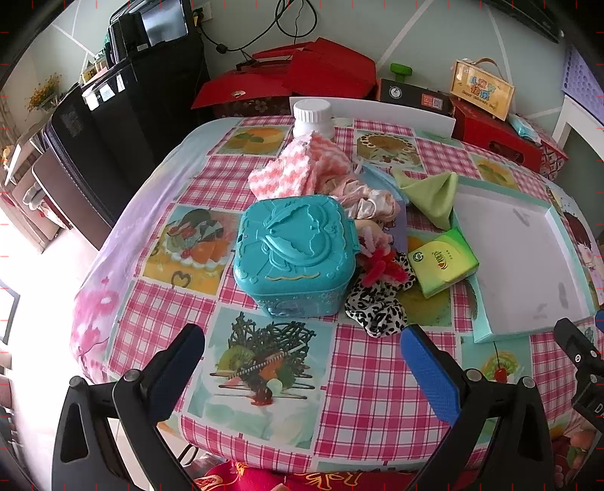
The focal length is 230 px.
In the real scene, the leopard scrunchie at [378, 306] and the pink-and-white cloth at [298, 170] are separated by 15.0 cm, point to point.
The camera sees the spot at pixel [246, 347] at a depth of 19.6 cm.
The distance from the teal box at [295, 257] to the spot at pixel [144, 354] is 19.8 cm.
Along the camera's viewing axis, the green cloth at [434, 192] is 23.2 cm out.
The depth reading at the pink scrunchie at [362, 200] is 19.8 cm.
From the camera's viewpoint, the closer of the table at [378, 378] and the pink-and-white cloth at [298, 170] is the table.
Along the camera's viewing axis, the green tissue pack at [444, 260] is 18.5 cm out.
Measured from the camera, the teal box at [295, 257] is 14.1 cm away.
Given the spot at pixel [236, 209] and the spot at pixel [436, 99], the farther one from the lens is the spot at pixel [436, 99].
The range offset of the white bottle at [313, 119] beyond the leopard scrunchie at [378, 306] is 7.6 cm.
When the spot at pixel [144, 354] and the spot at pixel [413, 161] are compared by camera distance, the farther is the spot at pixel [413, 161].
